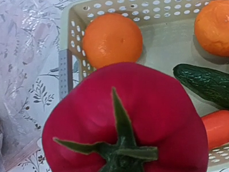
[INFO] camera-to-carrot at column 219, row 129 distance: 19.3 cm
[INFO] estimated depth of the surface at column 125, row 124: 6.5 cm
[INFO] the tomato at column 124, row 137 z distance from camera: 6.5 cm
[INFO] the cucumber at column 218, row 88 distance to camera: 20.6 cm
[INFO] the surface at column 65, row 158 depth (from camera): 7.0 cm
